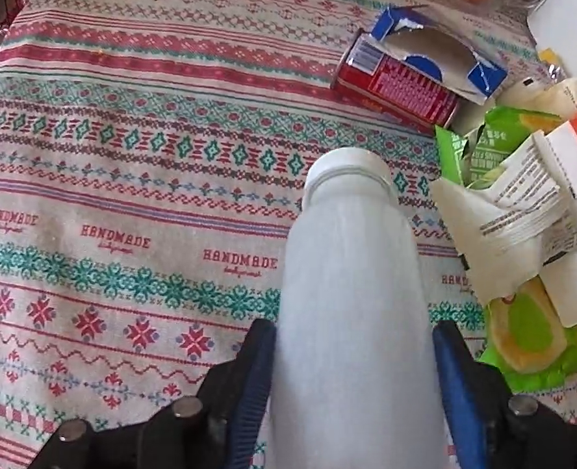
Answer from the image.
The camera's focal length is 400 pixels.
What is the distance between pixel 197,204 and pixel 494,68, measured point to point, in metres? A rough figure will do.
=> ~0.20m.
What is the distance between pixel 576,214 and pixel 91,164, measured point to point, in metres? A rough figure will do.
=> ~0.29m.
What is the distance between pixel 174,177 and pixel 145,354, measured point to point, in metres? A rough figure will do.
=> ~0.10m.
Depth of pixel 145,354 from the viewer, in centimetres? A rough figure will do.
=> ~18cm.
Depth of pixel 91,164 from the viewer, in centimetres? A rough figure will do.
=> ~21cm.
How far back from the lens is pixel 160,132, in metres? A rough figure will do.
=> ~0.23m.
